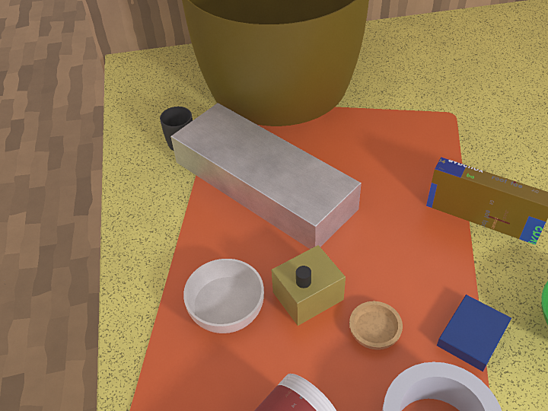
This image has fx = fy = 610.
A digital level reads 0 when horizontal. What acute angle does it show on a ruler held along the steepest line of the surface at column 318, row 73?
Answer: 84°
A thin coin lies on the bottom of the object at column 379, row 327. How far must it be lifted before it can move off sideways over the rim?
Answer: 0.010 metres
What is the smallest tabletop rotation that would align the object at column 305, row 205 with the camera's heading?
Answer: 47°
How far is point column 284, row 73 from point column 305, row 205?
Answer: 0.188 metres
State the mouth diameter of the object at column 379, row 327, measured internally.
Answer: 0.047 metres
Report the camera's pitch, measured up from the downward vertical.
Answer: 41°
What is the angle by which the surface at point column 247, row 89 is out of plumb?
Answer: 8°
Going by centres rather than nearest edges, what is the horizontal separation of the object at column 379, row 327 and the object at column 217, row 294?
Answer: 0.165 metres
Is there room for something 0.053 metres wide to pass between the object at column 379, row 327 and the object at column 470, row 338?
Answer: No
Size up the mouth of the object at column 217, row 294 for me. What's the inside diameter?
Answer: 0.082 metres
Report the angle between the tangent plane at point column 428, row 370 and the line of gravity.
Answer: 90°
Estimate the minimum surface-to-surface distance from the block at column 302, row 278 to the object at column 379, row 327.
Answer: 0.021 metres
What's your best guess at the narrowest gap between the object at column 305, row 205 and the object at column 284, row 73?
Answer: 0.019 metres
